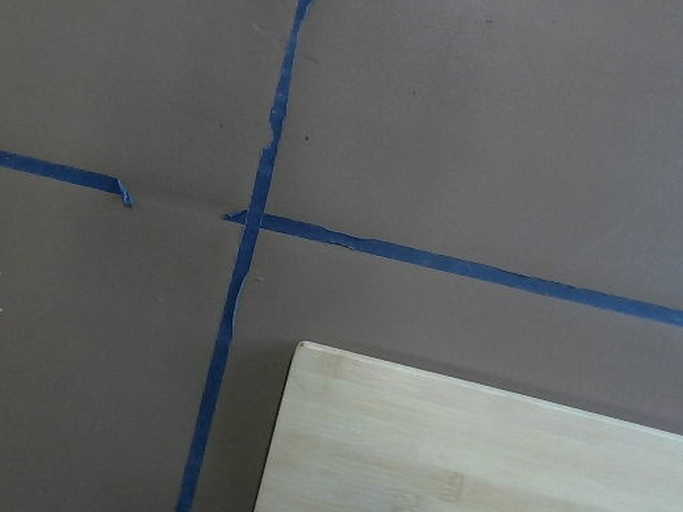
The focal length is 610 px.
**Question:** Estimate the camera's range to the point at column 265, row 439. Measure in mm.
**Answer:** 392 mm

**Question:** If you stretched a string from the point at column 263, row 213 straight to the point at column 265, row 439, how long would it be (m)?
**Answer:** 0.145 m

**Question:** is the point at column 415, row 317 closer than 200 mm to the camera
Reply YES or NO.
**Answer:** NO

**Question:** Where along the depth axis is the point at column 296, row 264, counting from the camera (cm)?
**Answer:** 38.9 cm

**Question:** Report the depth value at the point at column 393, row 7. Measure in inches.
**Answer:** 15.2 in

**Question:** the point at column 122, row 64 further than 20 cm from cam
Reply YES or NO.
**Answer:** YES

